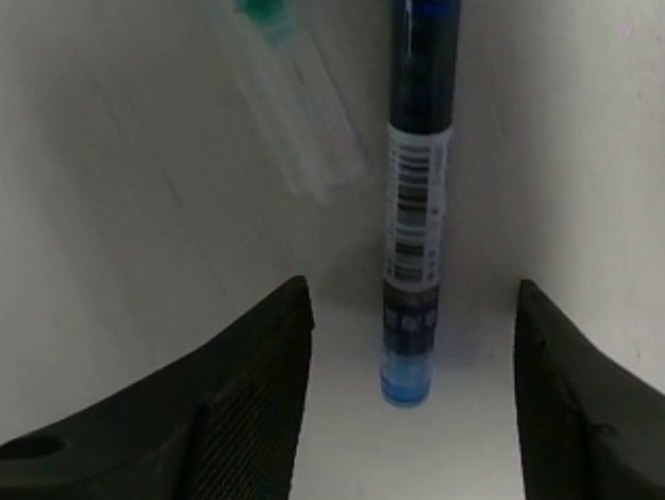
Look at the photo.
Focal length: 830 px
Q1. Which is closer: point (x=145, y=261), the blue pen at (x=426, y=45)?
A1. The blue pen at (x=426, y=45)

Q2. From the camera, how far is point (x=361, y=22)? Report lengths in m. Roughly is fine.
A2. 0.12 m

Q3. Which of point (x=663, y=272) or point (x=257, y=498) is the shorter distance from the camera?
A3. Point (x=257, y=498)

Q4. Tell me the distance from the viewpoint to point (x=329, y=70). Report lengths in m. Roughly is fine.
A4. 0.13 m

